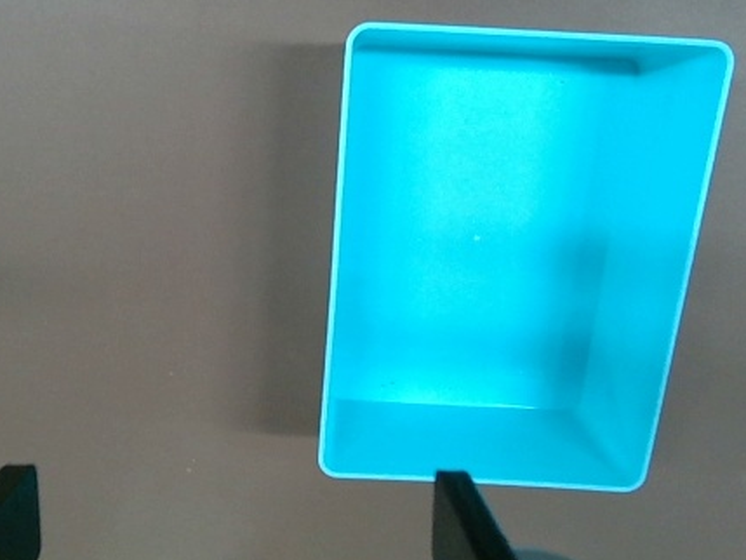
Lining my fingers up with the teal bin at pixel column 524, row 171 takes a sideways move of 20 cm to the right.
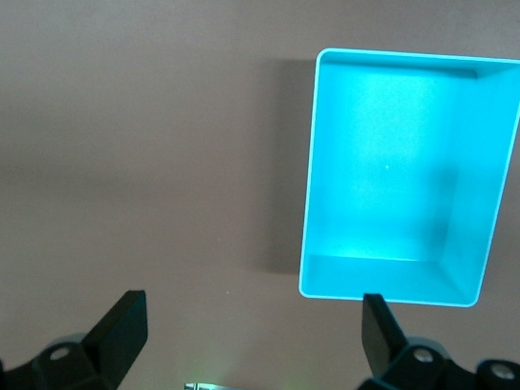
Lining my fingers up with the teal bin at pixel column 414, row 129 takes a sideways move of 21 cm to the right.
